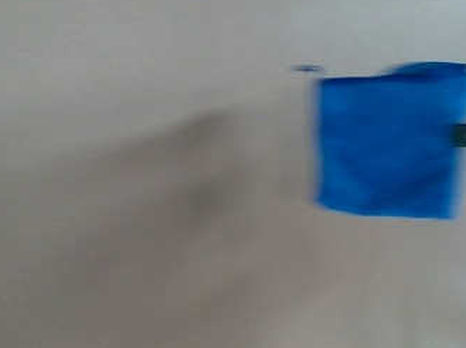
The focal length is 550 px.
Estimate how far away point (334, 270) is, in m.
0.895
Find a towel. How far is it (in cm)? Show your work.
Position in the image: (394, 140)
Endpoints: (395, 68), (395, 217)
Apparent size = 217 - 68 = 149 px
Actual size ≈ 14.5 cm
Depth = focal length * actual size / apparent size = 550 * 14.5 / 149 = 53.5 cm
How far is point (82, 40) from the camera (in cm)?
54.0
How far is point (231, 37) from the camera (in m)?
0.674
